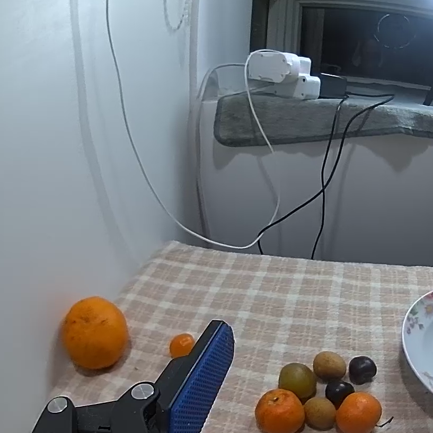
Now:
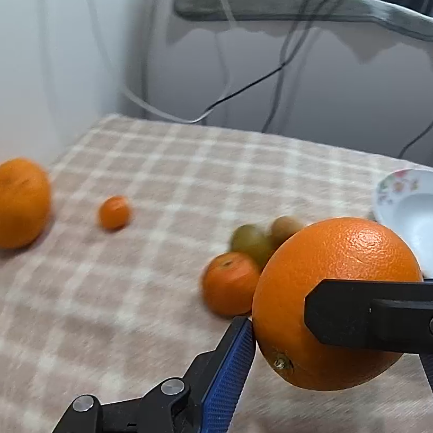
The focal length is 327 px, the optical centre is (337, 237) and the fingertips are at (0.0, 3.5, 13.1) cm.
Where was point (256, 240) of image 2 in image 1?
[300, 377]
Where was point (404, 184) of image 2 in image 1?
out of view
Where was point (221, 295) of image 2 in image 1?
[270, 423]
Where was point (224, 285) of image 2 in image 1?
[273, 416]
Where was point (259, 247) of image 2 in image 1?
[302, 383]
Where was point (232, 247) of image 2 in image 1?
[279, 382]
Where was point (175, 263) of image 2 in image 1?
[236, 391]
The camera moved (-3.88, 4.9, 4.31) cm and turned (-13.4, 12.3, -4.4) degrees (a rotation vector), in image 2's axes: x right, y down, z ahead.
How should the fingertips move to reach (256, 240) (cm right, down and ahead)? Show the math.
Same point in image 1: (300, 377)
Lens distortion: too large to triangulate
Depth ≈ 21.5 cm
Right of the camera = (x - centre x) × depth / focal length = (256 - 337) × 21.5 / 327 = -5.3 cm
Down from the camera = (y - centre y) × depth / focal length = (240 - 237) × 21.5 / 327 = 0.2 cm
From the fingertips = (right, down, depth) - fingertips = (-5.3, 0.2, 21.5) - (0.0, 3.5, 13.1) = (-5.3, -3.3, 8.4) cm
Between the fingers? no
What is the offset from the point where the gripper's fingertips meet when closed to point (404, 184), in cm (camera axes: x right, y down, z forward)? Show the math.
Same point in image 1: out of view, so can't triangulate
Depth ≈ 31.7 cm
Right of the camera ≈ 6.7 cm
Down from the camera ≈ -5.3 cm
From the fingertips = (right, down, depth) - fingertips = (6.7, -5.3, 31.7) - (0.0, 3.5, 13.1) = (6.7, -8.8, 18.6) cm
Between the fingers? no
